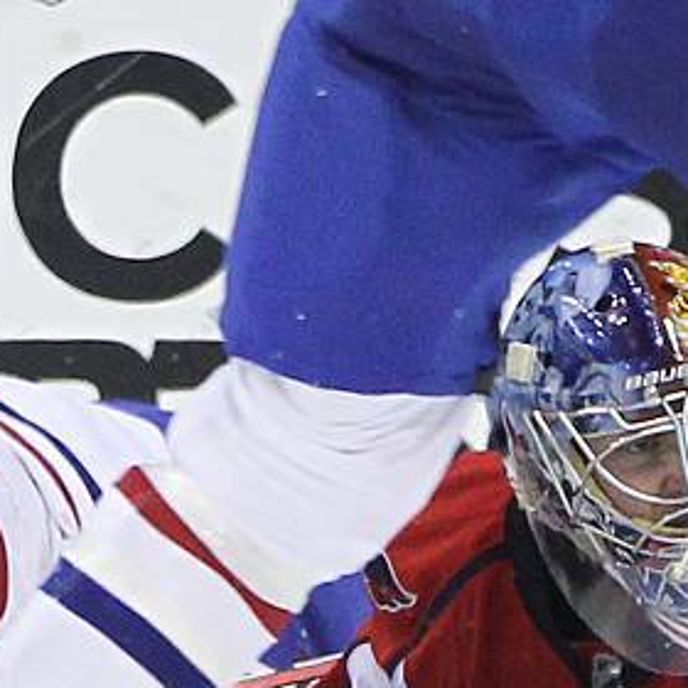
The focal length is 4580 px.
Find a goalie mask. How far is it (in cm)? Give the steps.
Position in the image: (642, 445)
Endpoints: (603, 249), (681, 672)
Apparent size = sqrt((681 - 603)^2 + (672 - 249)^2) = 430 px
Real size: about 32.9 cm
Depth = focal length * real size / apparent size = 4580 * 32.9 / 430 = 350.4 cm
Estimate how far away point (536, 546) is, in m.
3.62
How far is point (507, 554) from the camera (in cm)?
364.2
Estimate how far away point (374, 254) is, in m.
3.19
